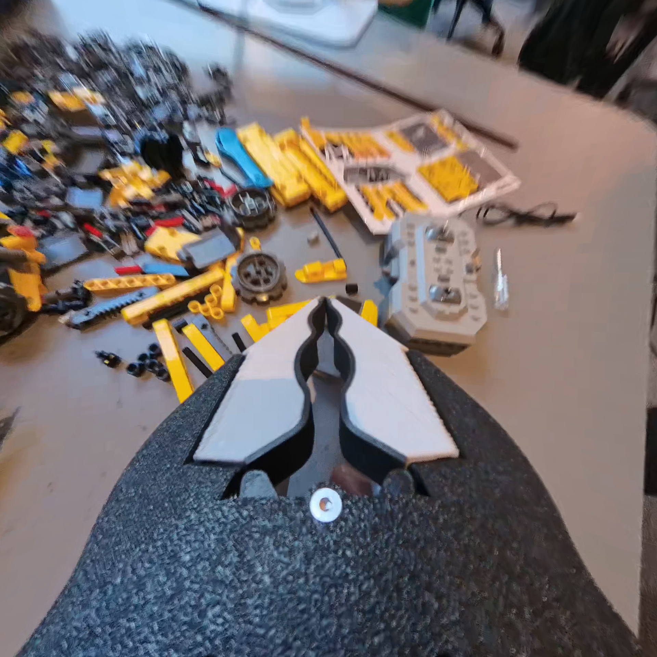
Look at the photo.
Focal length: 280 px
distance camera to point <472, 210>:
262 millimetres.
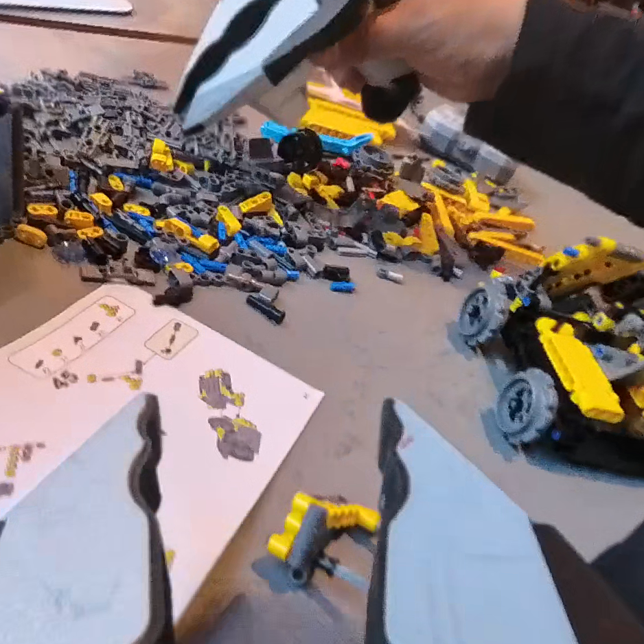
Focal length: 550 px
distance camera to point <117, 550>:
77 millimetres.
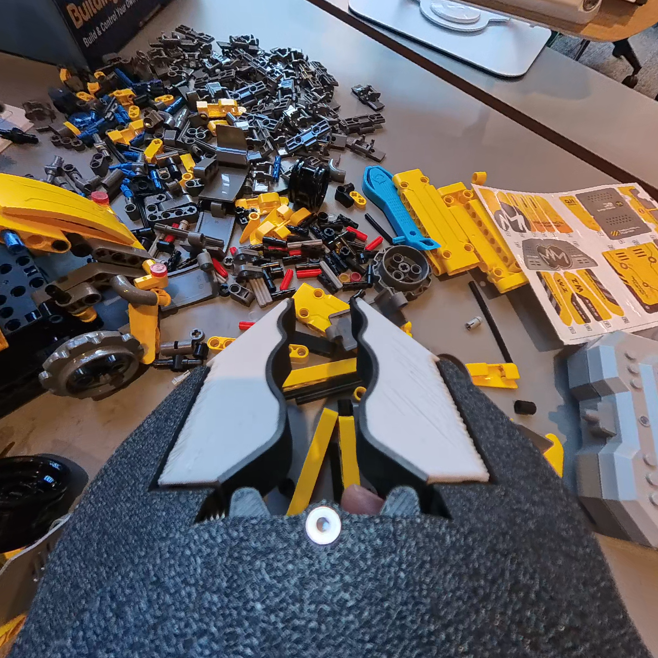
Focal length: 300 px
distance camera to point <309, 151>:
243 millimetres.
